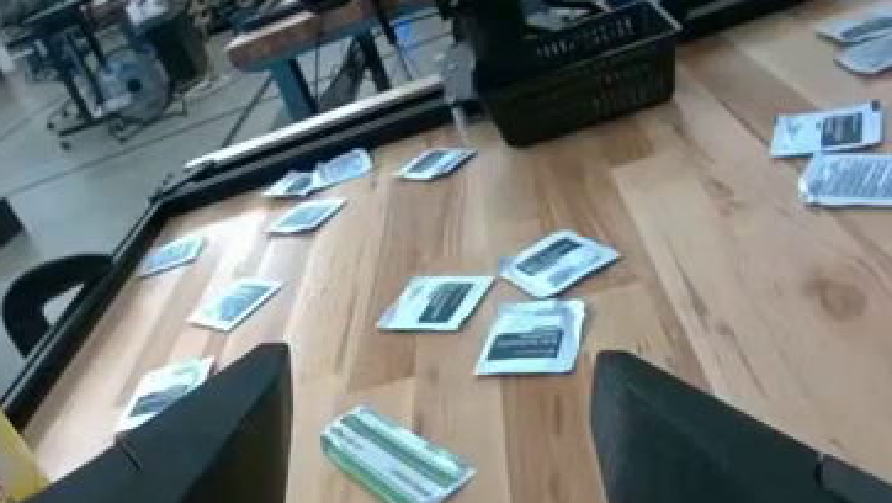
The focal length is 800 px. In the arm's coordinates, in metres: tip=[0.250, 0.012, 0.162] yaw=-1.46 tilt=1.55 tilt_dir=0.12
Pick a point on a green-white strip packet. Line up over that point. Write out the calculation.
Green-white strip packet: pixel (405, 469)
Where the gripper would land: below the image
Offset right in the image ≈ -0.062 m
Offset up in the image ≈ 0.204 m
Image right, in the arm's axes = (cos(yaw), sin(yaw)) = (cos(-1.46), sin(-1.46)) = (0.111, -0.994)
Image up, in the arm's axes = (-sin(yaw), cos(yaw)) = (0.994, 0.111)
Move = offset right × image right + offset up × image up = -0.062 × (0.111, -0.994) + 0.204 × (0.994, 0.111) = (0.196, 0.084) m
Goal = tip + move = (0.250, 0.012) + (0.196, 0.084) = (0.446, 0.096) m
Distance to move = √(0.196² + 0.084²) = 0.213 m
Lined up already (within 0.02 m)? 0.213 ≥ 0.02, so no
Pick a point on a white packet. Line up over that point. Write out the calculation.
White packet: pixel (848, 181)
Where the gripper would land: below the image
Offset right in the image ≈ 0.205 m
Offset up in the image ≈ 0.331 m
Image right, in the arm's axes = (cos(yaw), sin(yaw)) = (cos(-1.46), sin(-1.46)) = (0.111, -0.994)
Image up, in the arm's axes = (-sin(yaw), cos(yaw)) = (0.994, 0.111)
Move = offset right × image right + offset up × image up = 0.205 × (0.111, -0.994) + 0.331 × (0.994, 0.111) = (0.352, -0.167) m
Goal = tip + move = (0.250, 0.012) + (0.352, -0.167) = (0.602, -0.155) m
Distance to move = √(0.352² + (-0.167)²) = 0.390 m
Lined up already (within 0.02 m)? 0.390 ≥ 0.02, so no
